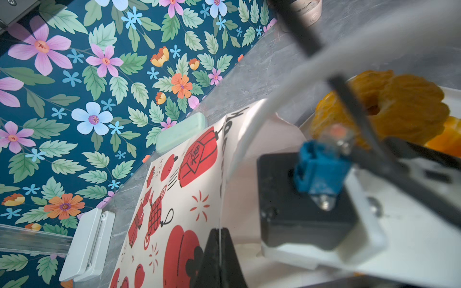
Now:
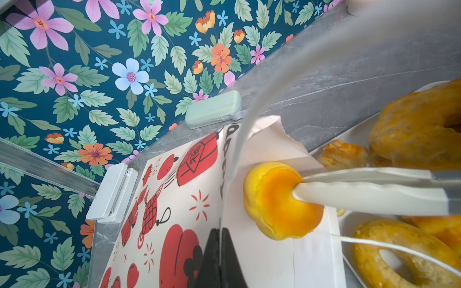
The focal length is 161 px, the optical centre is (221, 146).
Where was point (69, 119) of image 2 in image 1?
[29, 176]
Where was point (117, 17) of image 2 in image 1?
[70, 67]
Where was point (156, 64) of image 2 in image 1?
[118, 102]
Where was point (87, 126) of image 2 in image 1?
[51, 178]
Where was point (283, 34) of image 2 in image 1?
[234, 56]
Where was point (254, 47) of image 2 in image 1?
[211, 71]
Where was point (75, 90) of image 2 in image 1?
[33, 144]
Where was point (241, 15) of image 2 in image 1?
[192, 46]
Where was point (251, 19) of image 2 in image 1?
[201, 47]
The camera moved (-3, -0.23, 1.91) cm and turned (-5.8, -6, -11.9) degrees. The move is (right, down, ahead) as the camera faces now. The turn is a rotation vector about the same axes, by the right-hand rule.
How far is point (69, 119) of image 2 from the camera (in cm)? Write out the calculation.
Same point in image 1: (29, 176)
Lens distortion: small
With the camera's turn undone = (29, 176) rotated by (5.8, 6, 11.9) degrees = (65, 123)
Disparity in x = 65 - 69 = -4 px, too small to triangulate
Depth by eye ≈ 43.6 cm
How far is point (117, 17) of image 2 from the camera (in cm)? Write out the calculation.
Same point in image 1: (70, 67)
Lens distortion: small, but non-square pixels can throw off triangulation
Depth by eye ≈ 36.9 cm
